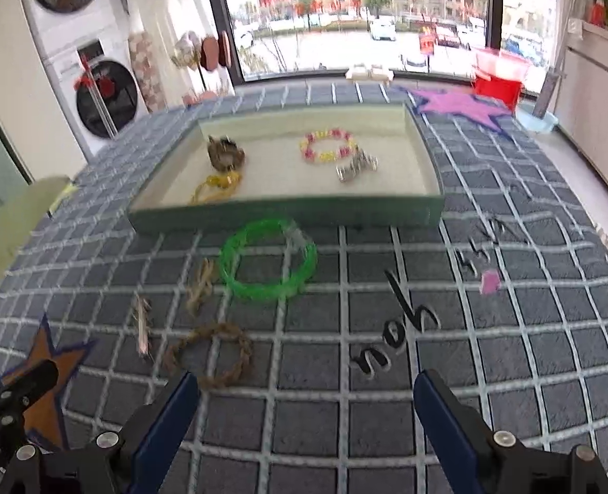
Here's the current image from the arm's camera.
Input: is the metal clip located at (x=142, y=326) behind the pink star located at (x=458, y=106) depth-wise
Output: nope
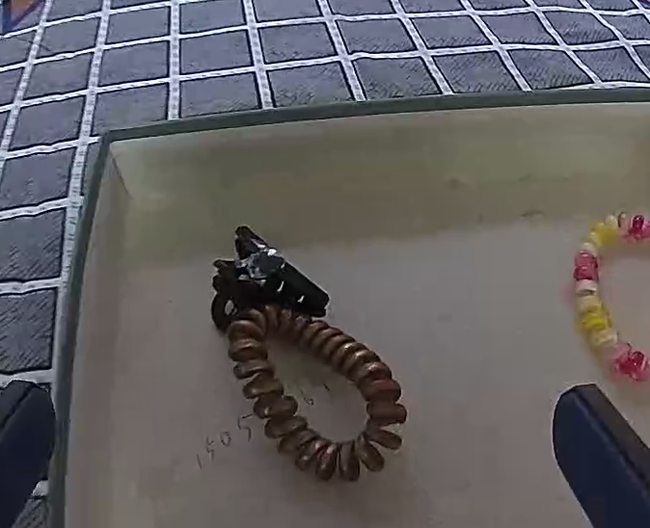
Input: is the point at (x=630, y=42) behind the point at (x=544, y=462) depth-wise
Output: yep
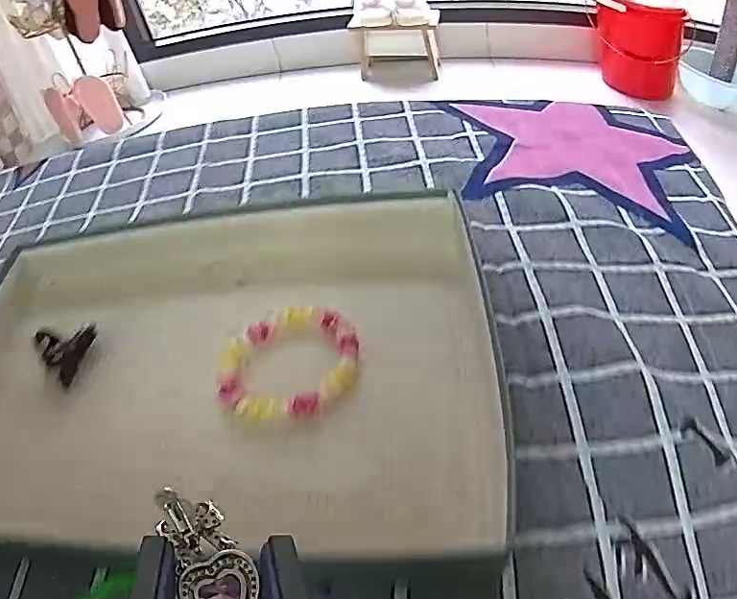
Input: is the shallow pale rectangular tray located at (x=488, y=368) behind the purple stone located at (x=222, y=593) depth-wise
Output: yep
